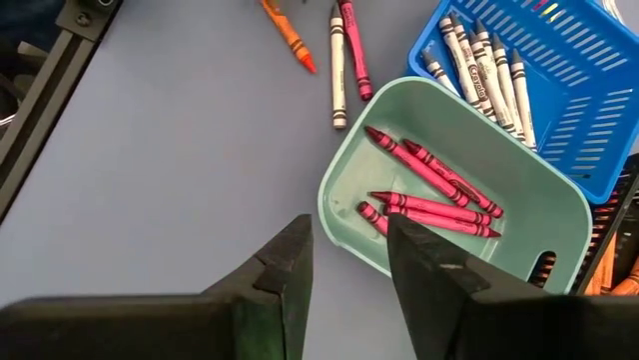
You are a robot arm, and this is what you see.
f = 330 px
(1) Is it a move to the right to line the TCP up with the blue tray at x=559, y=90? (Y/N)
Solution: Y
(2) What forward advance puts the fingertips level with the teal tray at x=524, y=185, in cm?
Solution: about 10.1 centimeters
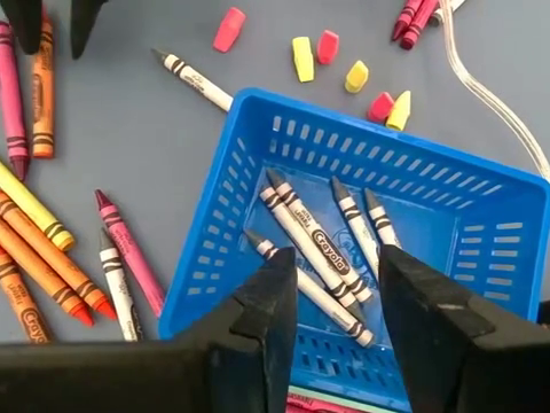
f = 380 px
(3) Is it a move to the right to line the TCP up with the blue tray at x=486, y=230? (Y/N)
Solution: Y
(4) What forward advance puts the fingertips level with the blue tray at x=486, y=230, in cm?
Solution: about 8.6 centimeters
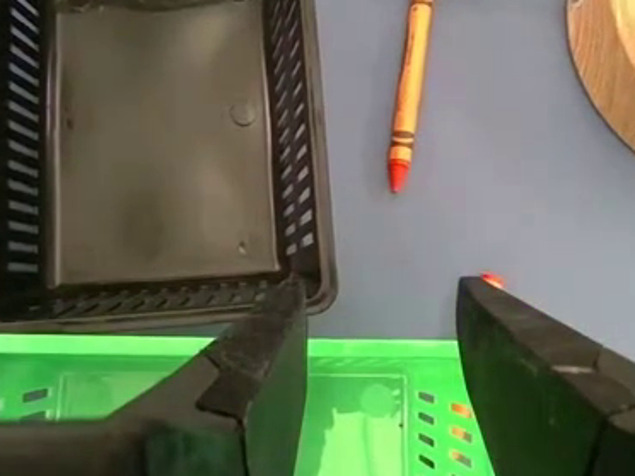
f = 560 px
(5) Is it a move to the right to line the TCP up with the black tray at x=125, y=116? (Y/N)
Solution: N
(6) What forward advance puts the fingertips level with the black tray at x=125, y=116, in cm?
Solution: about 11.7 centimeters
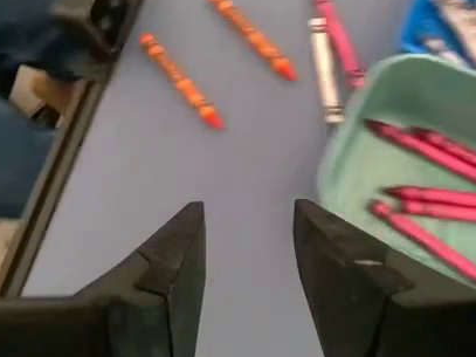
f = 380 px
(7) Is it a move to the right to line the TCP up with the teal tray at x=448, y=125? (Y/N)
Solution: Y
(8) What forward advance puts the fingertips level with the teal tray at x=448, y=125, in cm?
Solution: about 12.9 centimeters
